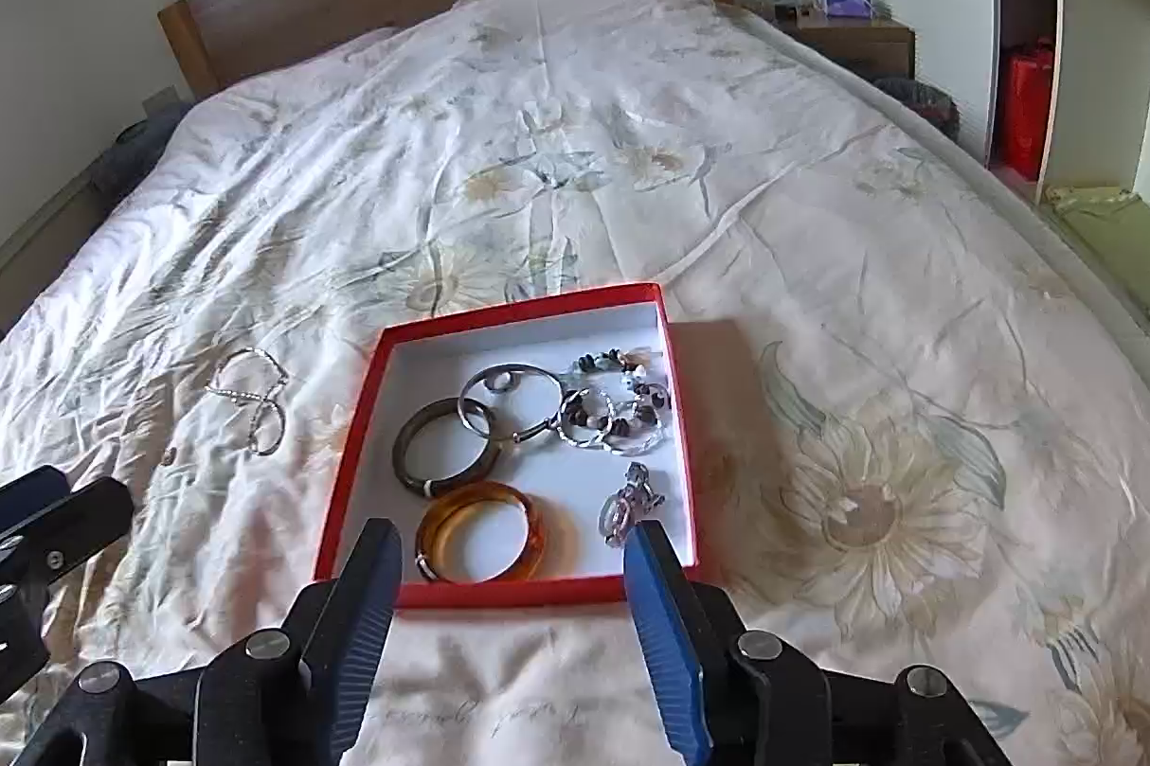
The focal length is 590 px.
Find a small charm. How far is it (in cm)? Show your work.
Pixel: (632, 501)
Edges: (600, 533), (648, 481)
Span in the image = sqrt((648 - 600)^2 + (533 - 481)^2) = 71 px
Physical span ≈ 4.0 cm
Depth = focal length * physical span / span in the image = 590 * 4.0 / 71 = 33.2 cm
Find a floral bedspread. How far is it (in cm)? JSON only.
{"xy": [932, 467], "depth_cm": 26.6}
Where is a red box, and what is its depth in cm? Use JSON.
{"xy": [422, 360], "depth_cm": 44.1}
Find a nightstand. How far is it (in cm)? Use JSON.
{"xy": [874, 48], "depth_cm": 126.0}
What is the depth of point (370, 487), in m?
0.371
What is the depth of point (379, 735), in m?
0.255
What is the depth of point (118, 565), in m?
0.379
